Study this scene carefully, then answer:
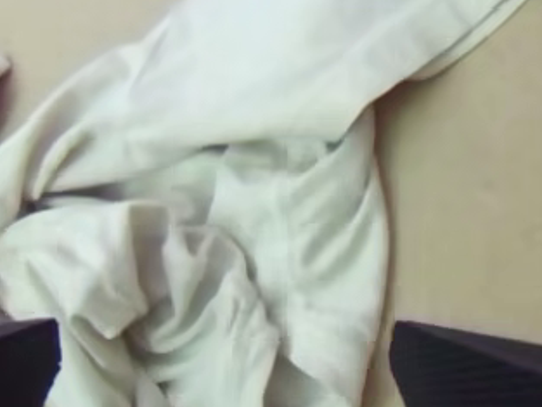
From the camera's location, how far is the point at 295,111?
0.754 ft

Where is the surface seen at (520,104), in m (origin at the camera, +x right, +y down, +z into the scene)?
(0.094, -0.036, 0.208)

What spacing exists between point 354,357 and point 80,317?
124 millimetres

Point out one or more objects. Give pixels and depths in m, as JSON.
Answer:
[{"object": "crumpled shirt", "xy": [300, 30], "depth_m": 0.232}]

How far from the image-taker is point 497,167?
0.21m

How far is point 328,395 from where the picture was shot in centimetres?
24.2

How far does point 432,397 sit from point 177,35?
223mm

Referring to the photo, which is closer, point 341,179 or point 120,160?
point 341,179

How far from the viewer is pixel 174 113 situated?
0.26 m

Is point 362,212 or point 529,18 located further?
point 362,212

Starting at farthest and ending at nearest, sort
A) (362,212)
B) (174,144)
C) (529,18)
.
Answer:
(174,144), (362,212), (529,18)

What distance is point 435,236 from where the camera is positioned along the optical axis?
0.22m

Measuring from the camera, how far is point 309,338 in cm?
23.8

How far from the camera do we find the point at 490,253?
0.695 ft

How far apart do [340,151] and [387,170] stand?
0.02m

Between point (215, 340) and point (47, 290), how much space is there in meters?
0.10

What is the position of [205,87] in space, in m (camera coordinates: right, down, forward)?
(-0.028, -0.050, 0.253)

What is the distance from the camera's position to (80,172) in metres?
0.29
